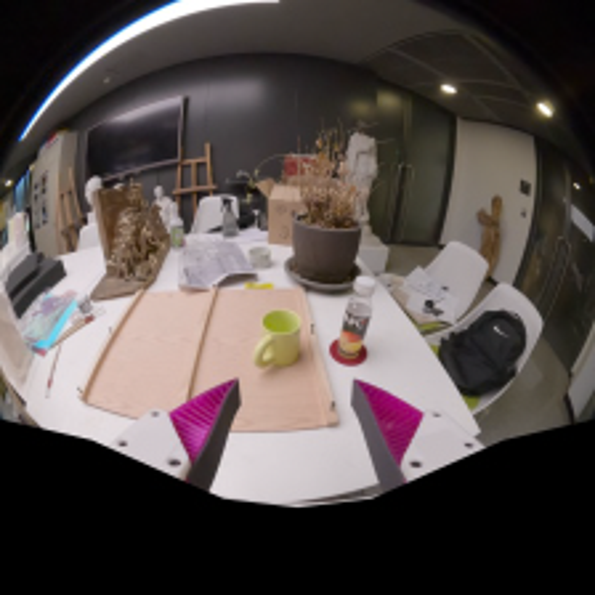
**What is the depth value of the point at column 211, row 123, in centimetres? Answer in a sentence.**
The distance between the lens and the point at column 211, row 123 is 189.7 centimetres.

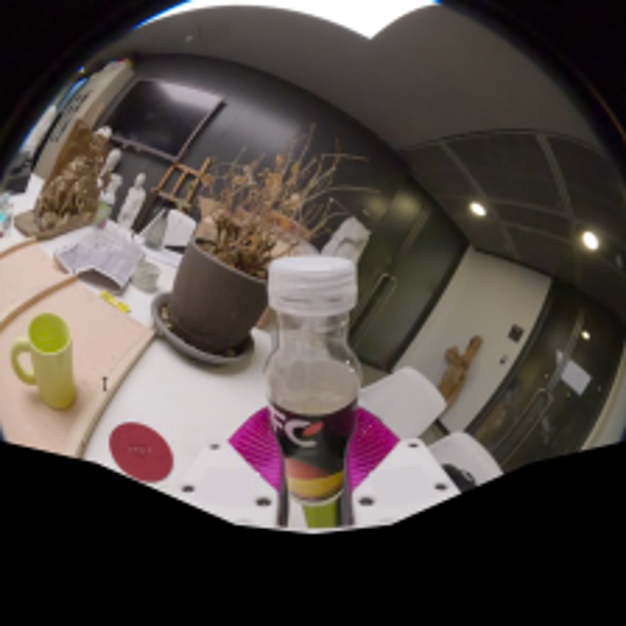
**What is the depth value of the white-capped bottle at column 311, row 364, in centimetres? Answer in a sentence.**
The distance between the lens and the white-capped bottle at column 311, row 364 is 9.6 centimetres.

